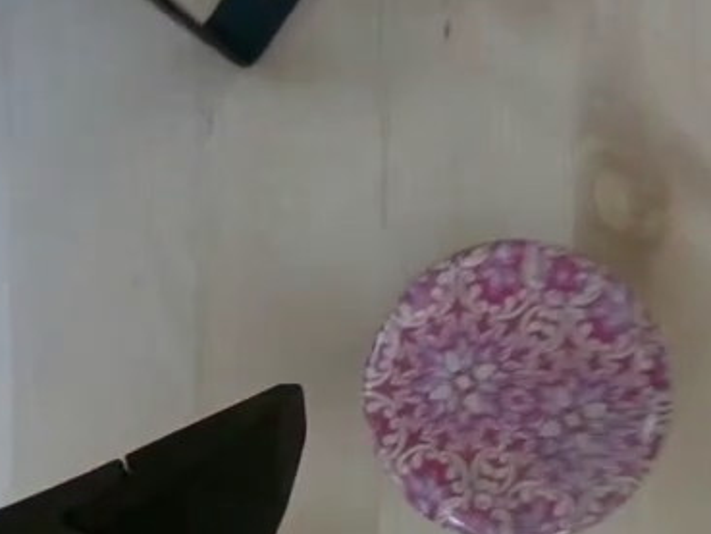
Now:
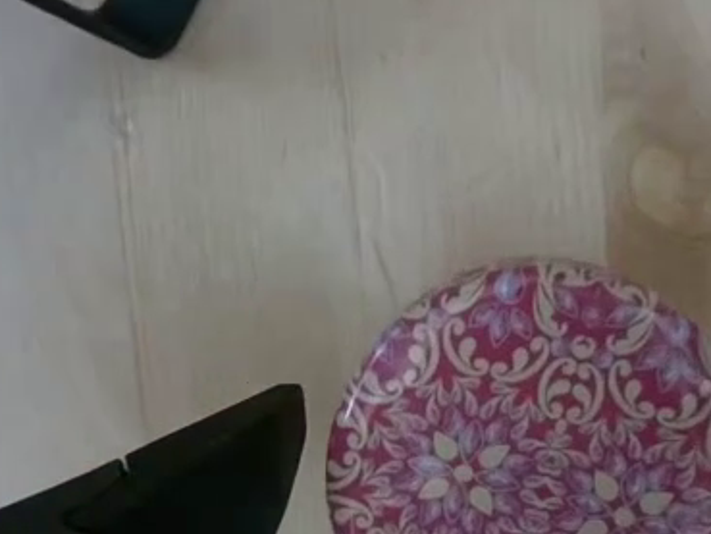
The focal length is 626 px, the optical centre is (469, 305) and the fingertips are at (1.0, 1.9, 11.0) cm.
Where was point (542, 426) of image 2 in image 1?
[521, 352]
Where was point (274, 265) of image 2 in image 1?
[321, 247]
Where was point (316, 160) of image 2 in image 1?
[358, 160]
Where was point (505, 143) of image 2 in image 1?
[502, 160]
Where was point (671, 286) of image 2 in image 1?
[617, 268]
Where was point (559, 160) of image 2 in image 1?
[543, 175]
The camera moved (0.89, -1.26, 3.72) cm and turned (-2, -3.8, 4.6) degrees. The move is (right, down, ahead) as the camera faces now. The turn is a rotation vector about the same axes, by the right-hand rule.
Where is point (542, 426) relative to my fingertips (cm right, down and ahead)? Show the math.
In image 1: (521, 352)
Lens distortion: small
Corrected for the turn = (521, 352) rotated by (2, 3.8, -4.6) degrees = (566, 324)
Parallax in y = 324 - 426 = -102 px
Pixels from centre = 324 - 305 = 19 px
Depth = (focal length · move down - pixels from centre · move ahead) / parallax = (626 · (-1.26) - 19 · 3.72) / (-102) = (-788.76 - 70.68) / (-102) = -859.44 / (-102) = 8.4 cm
Right of the camera = (x - centre x) · depth / focal length = (542 - 469) · 8.4 / 626 = 1.0 cm
Down from the camera = (y - centre y) · depth / focal length = (426 - 305) · 8.4 / 626 = 1.6 cm
From the fingertips = (right, down, depth) - fingertips = (1.0, 1.6, 8.4) - (1.0, 1.9, 11.0) = (0.0, -0.3, -2.6) cm
Between the fingers? maybe
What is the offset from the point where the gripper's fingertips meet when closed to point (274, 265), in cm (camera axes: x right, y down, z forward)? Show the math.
In image 1: (321, 247)
Lens distortion: small
Corrected for the turn = (321, 247) rotated by (2, 3.8, -4.6) degrees = (359, 236)
Parallax in x = 359 - 274 = 85 px
Pixels from centre = 359 - 469 = -110 px
Depth = (focal length · move right - pixels from centre · move ahead) / parallax = (626 · 0.89 - (-110) · 3.72) / 85 = (557.14 - (-409.2)) / 85 = 966.34 / 85 = 11.4 cm
Right of the camera = (x - centre x) · depth / focal length = (274 - 469) · 11.4 / 626 = -3.6 cm
Down from the camera = (y - centre y) · depth / focal length = (265 - 305) · 11.4 / 626 = -0.7 cm
From the fingertips = (right, down, depth) - fingertips = (-3.6, -0.7, 11.4) - (1.0, 1.9, 11.0) = (-4.6, -2.6, 0.4) cm
Between the fingers? no
